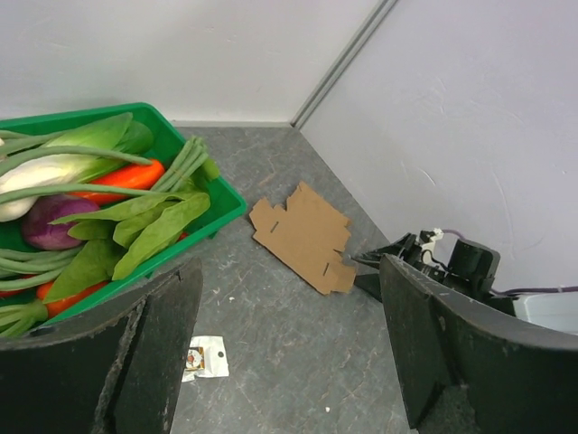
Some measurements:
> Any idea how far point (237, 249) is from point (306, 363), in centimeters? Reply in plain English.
The real-world distance between point (237, 249) and point (306, 363) is approximately 20.5 cm.
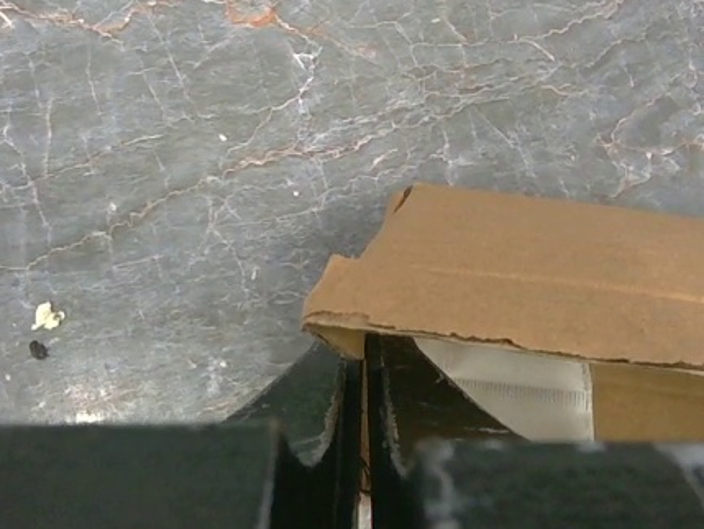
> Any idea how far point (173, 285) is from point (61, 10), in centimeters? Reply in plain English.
The real-world distance between point (173, 285) and point (61, 10) is approximately 9.8 cm.
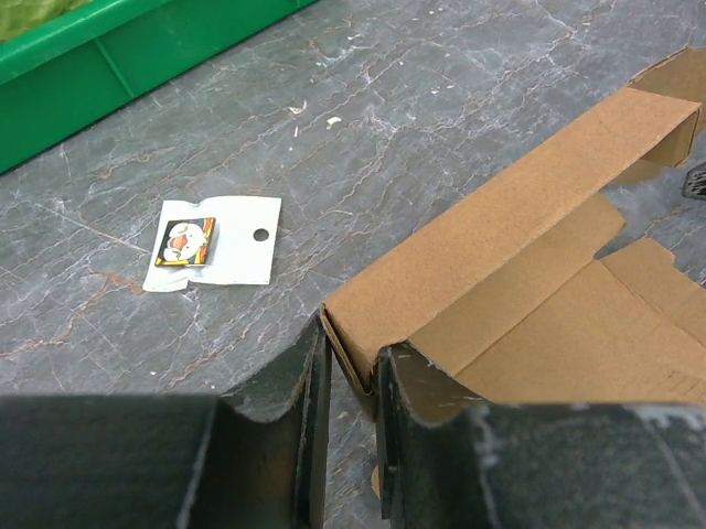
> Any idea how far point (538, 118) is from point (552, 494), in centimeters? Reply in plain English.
The real-world distance between point (538, 118) and point (552, 494) is approximately 25.8 cm.
